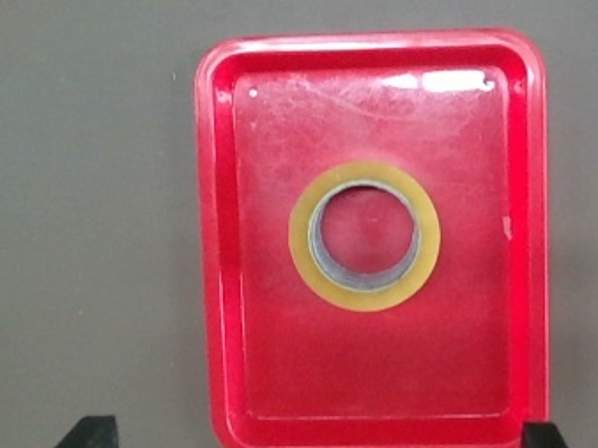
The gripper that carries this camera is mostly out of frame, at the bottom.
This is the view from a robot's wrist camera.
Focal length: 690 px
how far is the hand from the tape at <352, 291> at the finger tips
Around 14 in to the tape at <352, 291>.
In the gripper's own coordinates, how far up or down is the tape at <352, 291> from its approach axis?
Move the gripper 2 in down.
